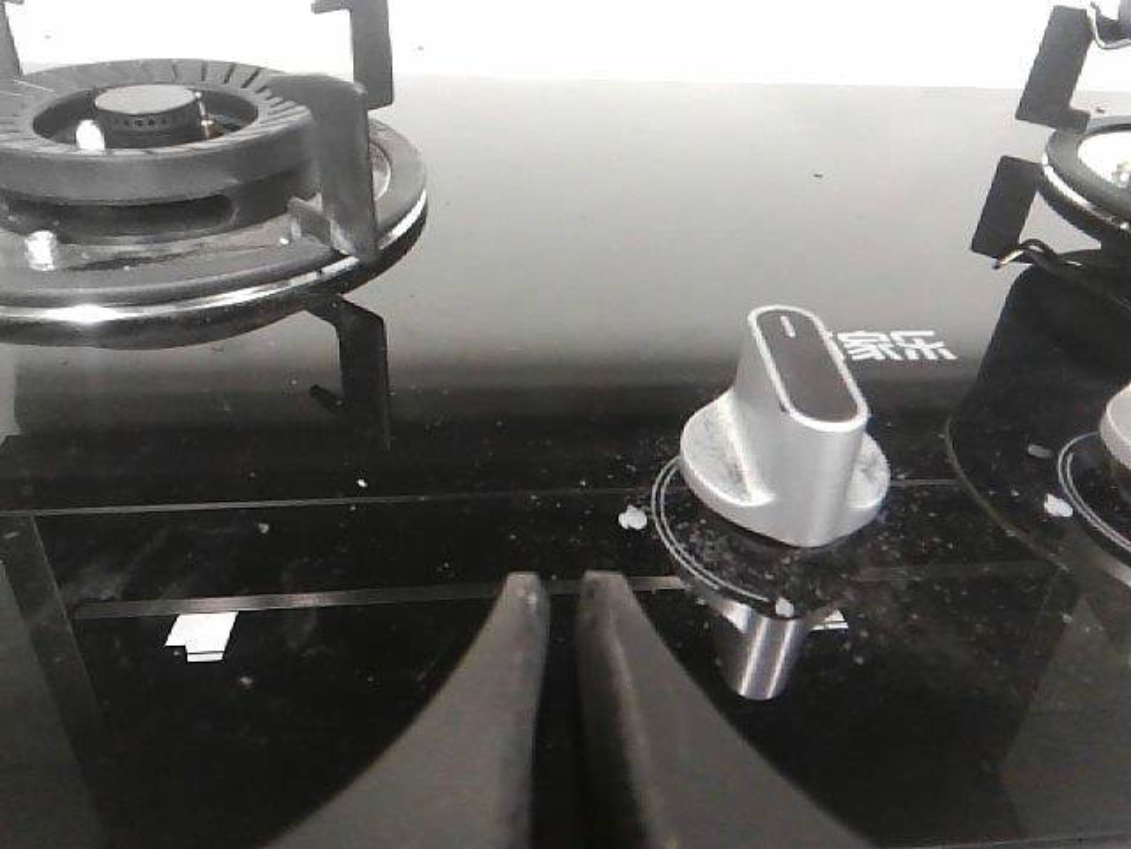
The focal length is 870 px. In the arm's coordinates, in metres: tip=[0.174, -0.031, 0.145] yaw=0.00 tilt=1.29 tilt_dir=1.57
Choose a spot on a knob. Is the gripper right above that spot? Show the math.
Knob: at (780, 455)
Where the gripper would land: (552, 790)
Offset right in the image ≈ 0.041 m
Offset up in the image ≈ 0.051 m
Image right, in the arm's axes = (cos(yaw), sin(yaw)) = (cos(0.00), sin(0.00)) = (1.000, 0.000)
Image up, in the arm's axes = (-sin(yaw), cos(yaw)) = (0.000, 1.000)
Move = offset right × image right + offset up × image up = 0.041 × (1.000, 0.000) + 0.051 × (0.000, 1.000) = (0.041, 0.051) m
Goal = tip + move = (0.174, -0.031) + (0.041, 0.051) = (0.215, 0.020) m
Distance to move = √(0.041² + 0.051²) = 0.065 m
Lined up (within 0.02 m)? 0.065 ≥ 0.02, so no
